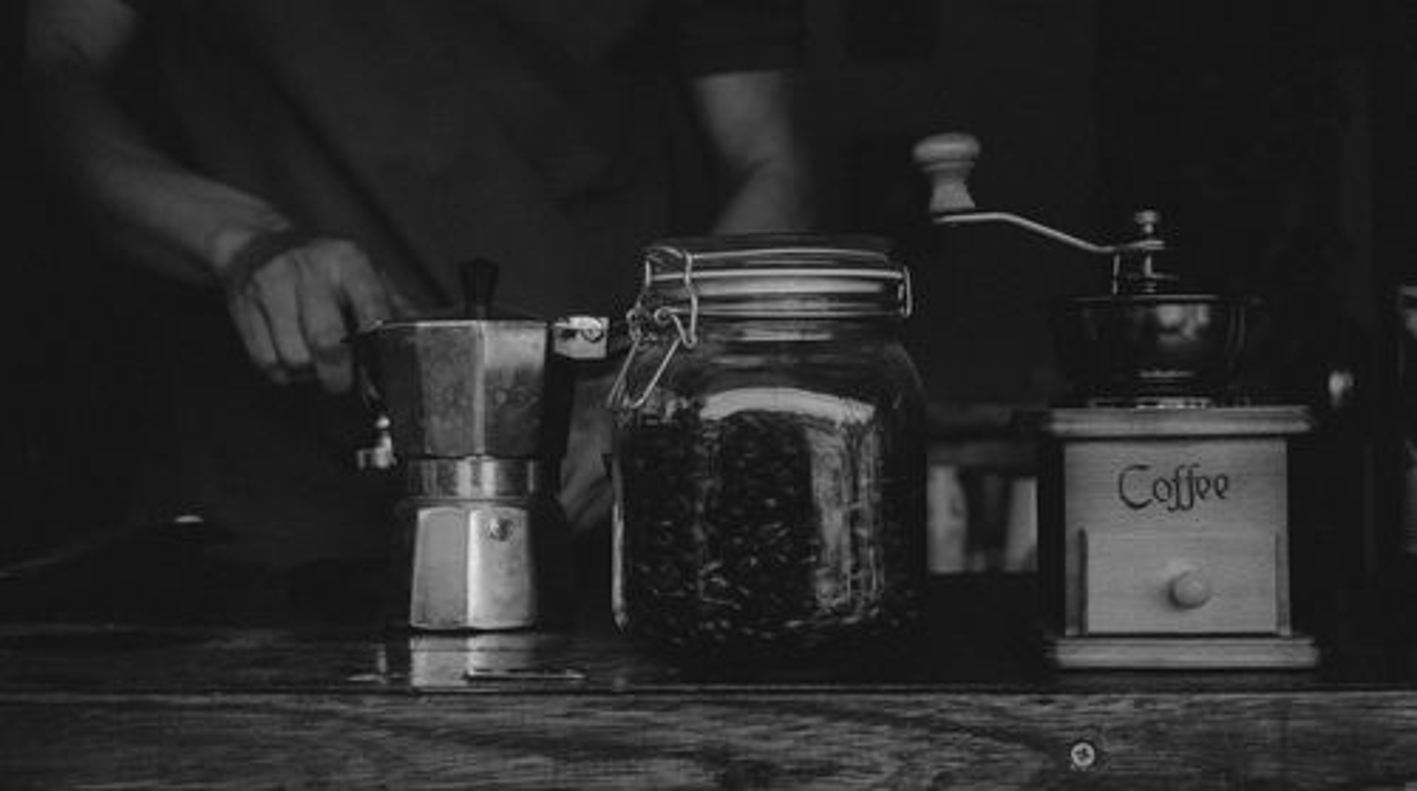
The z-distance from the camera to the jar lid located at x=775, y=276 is 118 cm.
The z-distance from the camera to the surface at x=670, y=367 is 120 cm.
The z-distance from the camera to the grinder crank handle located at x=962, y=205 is 122 cm.
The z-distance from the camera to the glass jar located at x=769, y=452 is 116 cm.
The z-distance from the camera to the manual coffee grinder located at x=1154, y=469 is 119 cm.
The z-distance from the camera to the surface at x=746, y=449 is 116 cm.
